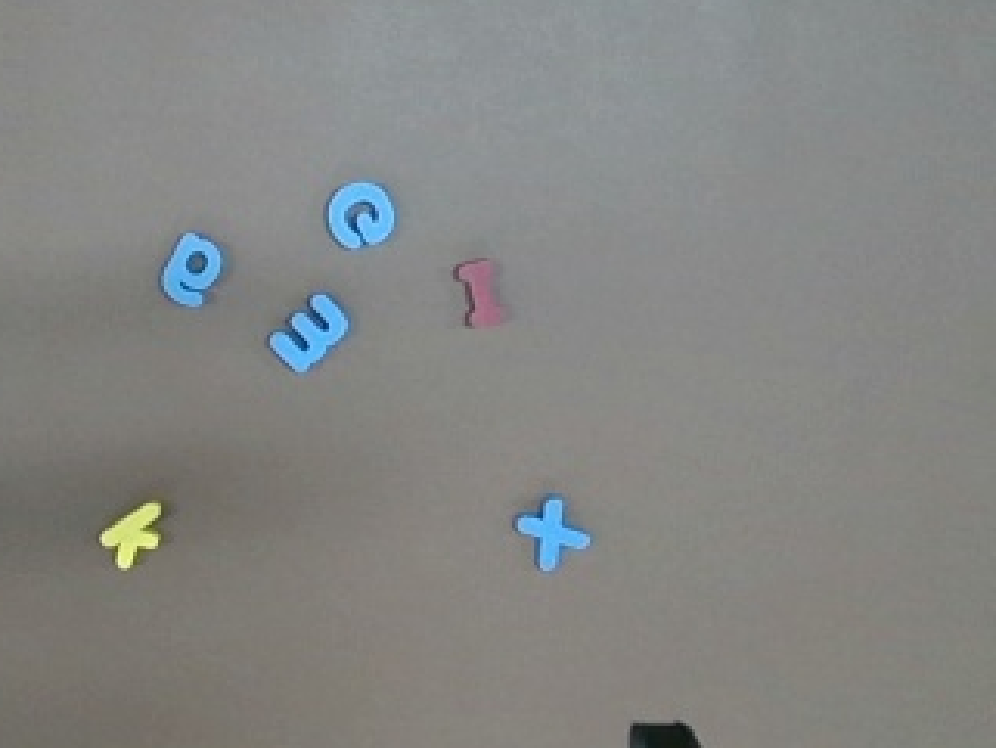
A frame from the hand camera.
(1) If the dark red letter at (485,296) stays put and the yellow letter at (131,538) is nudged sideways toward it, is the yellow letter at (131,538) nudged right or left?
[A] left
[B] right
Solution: B
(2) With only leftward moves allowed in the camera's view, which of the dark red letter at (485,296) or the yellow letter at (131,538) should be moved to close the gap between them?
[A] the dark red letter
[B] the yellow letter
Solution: A
